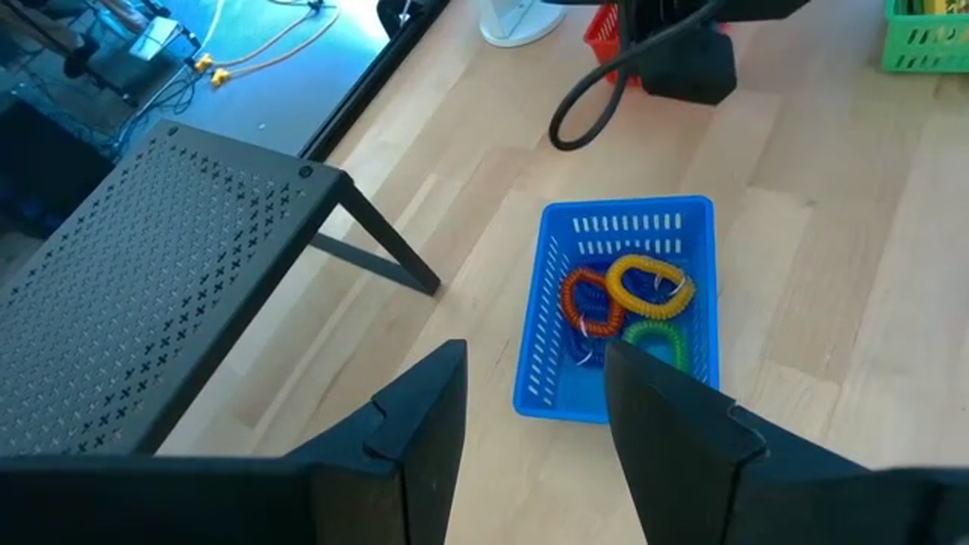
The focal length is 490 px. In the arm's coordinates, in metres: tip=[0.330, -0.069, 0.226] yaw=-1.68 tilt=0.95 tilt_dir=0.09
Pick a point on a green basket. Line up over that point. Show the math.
Green basket: at (927, 40)
Spot straight below the gripper: (611, 509)
Gap right in the picture ≈ 0.266 m
Gap up in the picture ≈ 0.288 m
Picture right, in the arm's axes = (cos(yaw), sin(yaw)) = (cos(-1.68), sin(-1.68)) = (-0.109, -0.994)
Picture up, in the arm's axes = (-sin(yaw), cos(yaw)) = (0.994, -0.109)
Move = gap right * picture right + gap up * picture up = 0.266 * (-0.109, -0.994) + 0.288 * (0.994, -0.109) = (0.257, -0.296) m
Target = tip + move = (0.330, -0.069) + (0.257, -0.296) = (0.587, -0.365) m
Distance to move = sqrt(0.257^2 + (-0.296)^2) = 0.392 m
Lined up to begin with (within 0.02 m)? 0.392 >= 0.02, so no
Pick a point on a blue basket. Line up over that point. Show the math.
Blue basket: at (660, 226)
Spot straight below the gripper: (611, 509)
Gap right in the picture ≈ 0.060 m
Gap up in the picture ≈ 0.174 m
Picture right, in the arm's axes = (cos(yaw), sin(yaw)) = (cos(-1.68), sin(-1.68)) = (-0.109, -0.994)
Picture up, in the arm's axes = (-sin(yaw), cos(yaw)) = (0.994, -0.109)
Move = gap right * picture right + gap up * picture up = 0.060 * (-0.109, -0.994) + 0.174 * (0.994, -0.109) = (0.166, -0.079) m
Target = tip + move = (0.330, -0.069) + (0.166, -0.079) = (0.496, -0.148) m
Distance to move = sqrt(0.166^2 + (-0.079)^2) = 0.184 m
Lined up to begin with (within 0.02 m)? 0.184 >= 0.02, so no
